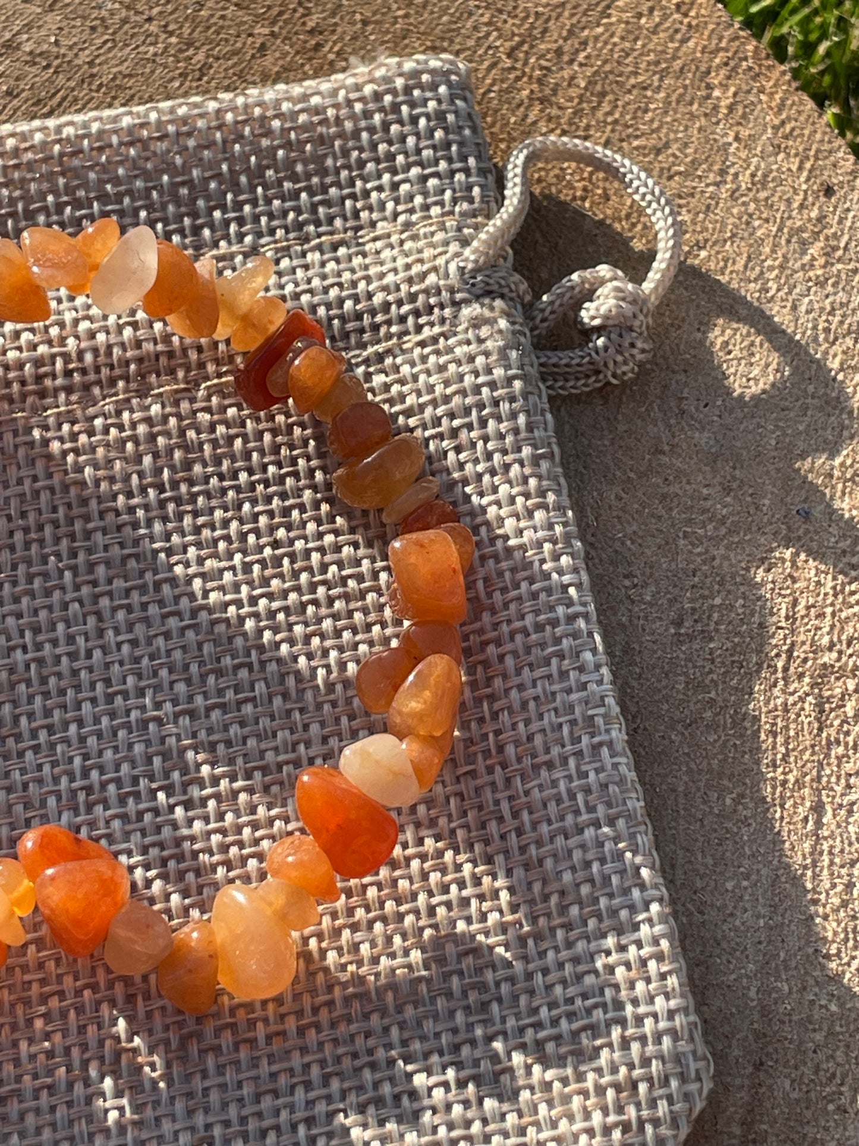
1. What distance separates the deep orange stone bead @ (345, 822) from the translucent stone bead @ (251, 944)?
Around 1.4 centimetres.
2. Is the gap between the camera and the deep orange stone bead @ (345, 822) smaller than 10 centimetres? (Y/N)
N.
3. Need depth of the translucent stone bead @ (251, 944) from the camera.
Around 16.8 centimetres.
